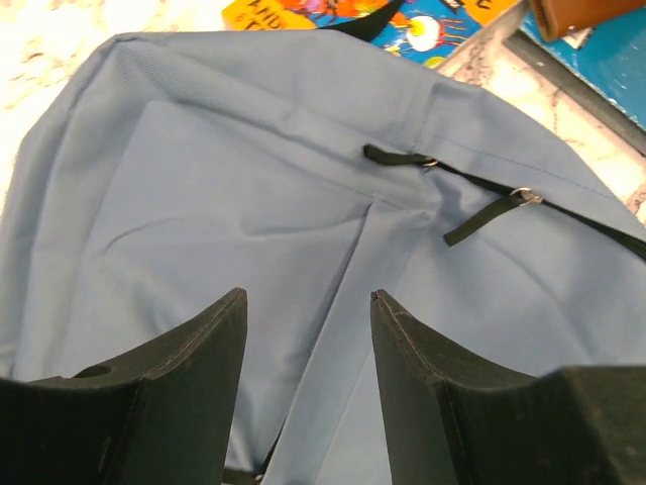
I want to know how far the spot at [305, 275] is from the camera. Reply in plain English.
The depth is 22.4 cm.
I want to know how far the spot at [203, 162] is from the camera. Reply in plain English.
The depth is 22.1 cm.
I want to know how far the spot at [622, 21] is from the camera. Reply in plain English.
The depth is 30.1 cm.
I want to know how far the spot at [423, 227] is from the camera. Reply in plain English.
The depth is 24.2 cm.
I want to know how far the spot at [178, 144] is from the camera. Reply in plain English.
The depth is 22.3 cm.
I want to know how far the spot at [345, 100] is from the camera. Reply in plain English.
The depth is 24.7 cm.
